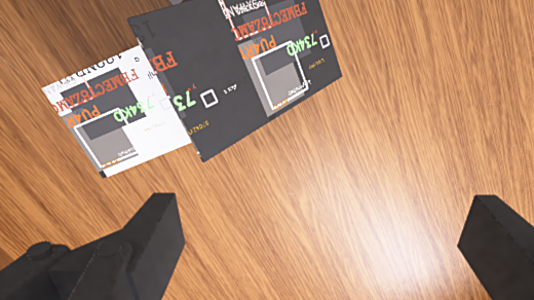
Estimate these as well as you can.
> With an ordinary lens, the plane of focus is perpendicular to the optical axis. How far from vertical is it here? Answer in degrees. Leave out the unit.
73
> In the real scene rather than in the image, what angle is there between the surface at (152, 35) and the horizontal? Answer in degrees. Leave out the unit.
40
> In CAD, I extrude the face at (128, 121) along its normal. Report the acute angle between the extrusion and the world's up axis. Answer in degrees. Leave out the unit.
0
